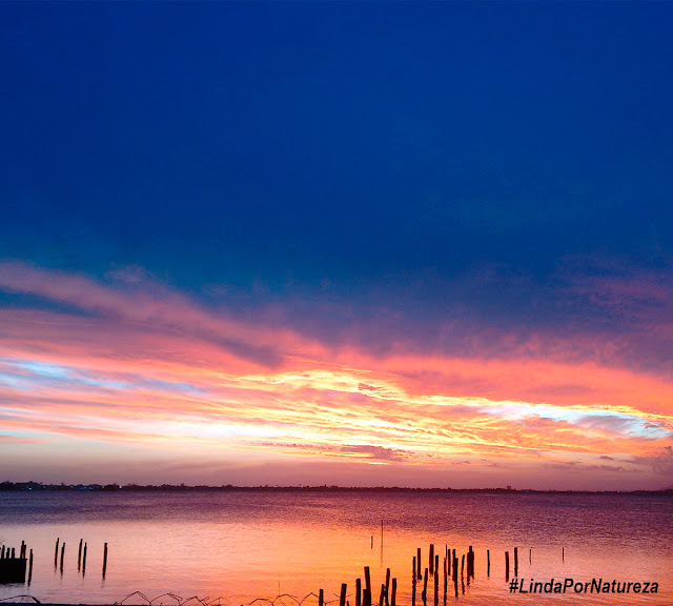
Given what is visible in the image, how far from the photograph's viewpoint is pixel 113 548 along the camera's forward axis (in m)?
51.2

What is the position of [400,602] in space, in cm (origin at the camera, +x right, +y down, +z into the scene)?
(322, 1515, 3069)

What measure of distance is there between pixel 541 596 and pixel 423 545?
27566 millimetres

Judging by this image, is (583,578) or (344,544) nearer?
(583,578)

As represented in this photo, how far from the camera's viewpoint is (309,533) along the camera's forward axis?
228 ft

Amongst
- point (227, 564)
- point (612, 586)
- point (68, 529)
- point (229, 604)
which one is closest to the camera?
point (229, 604)

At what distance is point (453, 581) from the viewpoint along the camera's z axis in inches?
1406

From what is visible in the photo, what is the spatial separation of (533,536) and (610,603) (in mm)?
44737

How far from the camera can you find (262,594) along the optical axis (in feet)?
106

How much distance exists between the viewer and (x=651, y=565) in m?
47.5

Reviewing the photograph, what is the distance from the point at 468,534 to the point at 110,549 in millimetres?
41947

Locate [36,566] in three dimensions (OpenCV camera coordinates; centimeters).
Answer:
(-1969, 1728, 3975)

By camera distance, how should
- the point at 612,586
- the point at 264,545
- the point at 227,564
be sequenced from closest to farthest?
1. the point at 612,586
2. the point at 227,564
3. the point at 264,545

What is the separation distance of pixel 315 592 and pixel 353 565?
11.4m

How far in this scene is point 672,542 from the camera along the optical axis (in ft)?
229

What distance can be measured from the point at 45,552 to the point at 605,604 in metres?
39.8

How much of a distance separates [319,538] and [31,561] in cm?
3553

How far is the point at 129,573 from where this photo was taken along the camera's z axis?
3819cm

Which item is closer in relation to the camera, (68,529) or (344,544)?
(344,544)

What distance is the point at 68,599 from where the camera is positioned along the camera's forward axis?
30.2 m

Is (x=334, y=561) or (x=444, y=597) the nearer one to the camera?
(x=444, y=597)

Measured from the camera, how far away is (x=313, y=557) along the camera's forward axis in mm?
47906

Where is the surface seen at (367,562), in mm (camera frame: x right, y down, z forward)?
(2313, 19330, 45188)
